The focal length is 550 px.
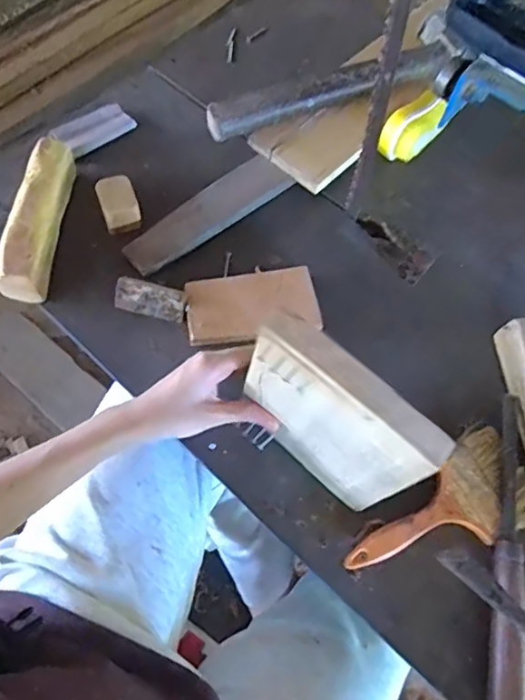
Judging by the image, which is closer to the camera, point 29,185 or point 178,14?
point 29,185

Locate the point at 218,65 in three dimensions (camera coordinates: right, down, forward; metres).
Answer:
(-0.059, -0.381, 0.726)

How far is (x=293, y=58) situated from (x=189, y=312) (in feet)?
1.436

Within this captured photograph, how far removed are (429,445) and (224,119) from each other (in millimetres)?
429

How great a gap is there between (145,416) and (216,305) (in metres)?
0.147

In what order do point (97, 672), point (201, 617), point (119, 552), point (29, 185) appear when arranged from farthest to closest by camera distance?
1. point (201, 617)
2. point (29, 185)
3. point (119, 552)
4. point (97, 672)

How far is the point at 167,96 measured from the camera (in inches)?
27.22

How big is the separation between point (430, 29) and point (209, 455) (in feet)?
1.959

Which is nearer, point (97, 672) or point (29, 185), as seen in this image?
point (97, 672)

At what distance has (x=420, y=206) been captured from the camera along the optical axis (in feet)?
2.142

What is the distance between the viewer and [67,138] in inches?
24.85

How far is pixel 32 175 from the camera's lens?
0.561 m

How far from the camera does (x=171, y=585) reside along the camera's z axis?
1.664ft

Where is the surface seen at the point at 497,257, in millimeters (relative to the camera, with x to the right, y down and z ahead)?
(267, -105, 630)

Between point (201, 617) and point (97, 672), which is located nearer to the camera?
point (97, 672)

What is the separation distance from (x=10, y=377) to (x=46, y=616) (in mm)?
969

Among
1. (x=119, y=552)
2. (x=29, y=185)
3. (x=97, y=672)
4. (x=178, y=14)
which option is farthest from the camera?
(x=178, y=14)

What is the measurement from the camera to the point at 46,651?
410mm

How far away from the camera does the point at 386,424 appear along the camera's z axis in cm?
35.5

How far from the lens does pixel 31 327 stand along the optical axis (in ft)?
4.257

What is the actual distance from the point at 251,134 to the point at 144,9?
113.4 centimetres

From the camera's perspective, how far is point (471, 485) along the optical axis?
0.507 metres

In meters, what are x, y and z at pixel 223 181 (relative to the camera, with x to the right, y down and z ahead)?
(-0.045, -0.193, 0.625)
